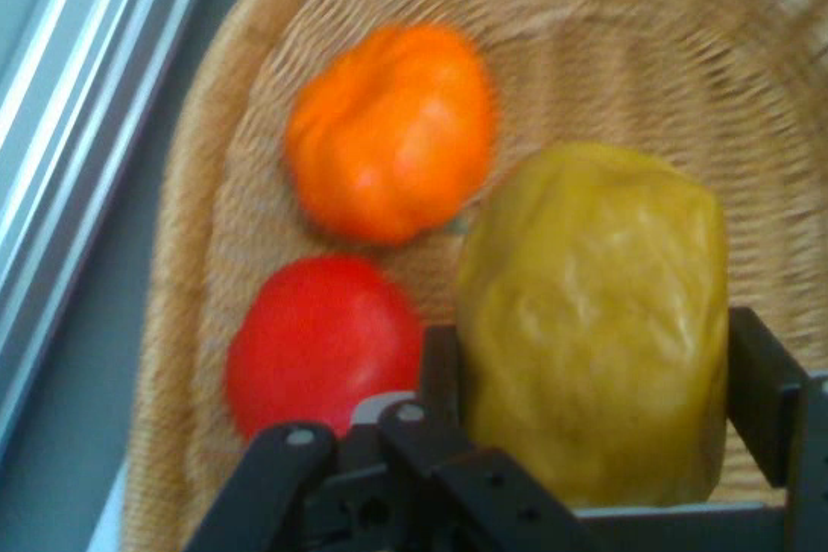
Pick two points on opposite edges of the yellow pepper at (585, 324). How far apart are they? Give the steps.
Real size ≈ 4.8 cm
Opposite edges: (458, 324), (728, 324)
Size in the image = 728 - 458 = 270 px
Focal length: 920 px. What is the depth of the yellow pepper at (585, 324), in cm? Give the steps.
Distance = focal length · real size / size in the image = 920 · 4.8 / 270 = 16.4 cm
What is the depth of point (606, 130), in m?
0.346
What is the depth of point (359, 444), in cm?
13.9
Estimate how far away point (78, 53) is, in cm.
51.4
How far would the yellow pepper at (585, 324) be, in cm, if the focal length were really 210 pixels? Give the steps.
Distance = focal length · real size / size in the image = 210 · 4.8 / 270 = 3.7 cm
